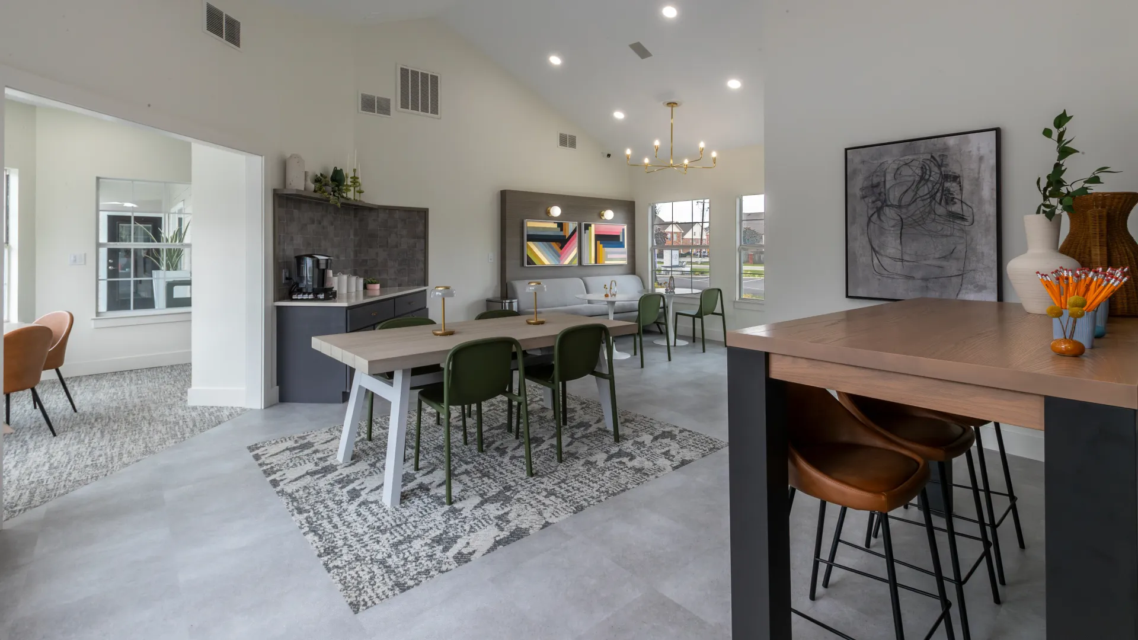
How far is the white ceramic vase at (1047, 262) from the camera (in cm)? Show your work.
Opposite edges: (1043, 214), (1043, 314)
Real span ≈ 33.3 cm
Span in the image = 314 - 214 = 100 px
Focal length ≈ 570 px
Depth = focal length × real span / span in the image = 570 × 33.3 / 100 = 189.8 cm
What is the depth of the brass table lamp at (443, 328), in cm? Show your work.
Opposite edges: (442, 285), (442, 335)
Real span ≈ 26.9 cm
Span in the image = 335 - 285 = 50 px
Depth = focal length × real span / span in the image = 570 × 26.9 / 50 = 306.7 cm
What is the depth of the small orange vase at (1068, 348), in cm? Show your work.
Opposite edges: (1050, 345), (1085, 348)
Real span ≈ 6.6 cm
Span in the image = √((1085 - 1050)² + (348 - 345)²) = 35 px
Depth = focal length × real span / span in the image = 570 × 6.6 / 35 = 107.5 cm
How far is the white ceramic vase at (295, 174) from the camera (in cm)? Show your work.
Opposite edges: (295, 153), (294, 189)
Real span ≈ 29.0 cm
Span in the image = √((295 - 294)² + (189 - 153)²) = 36 px
Depth = focal length × real span / span in the image = 570 × 29.0 / 36 = 459.2 cm
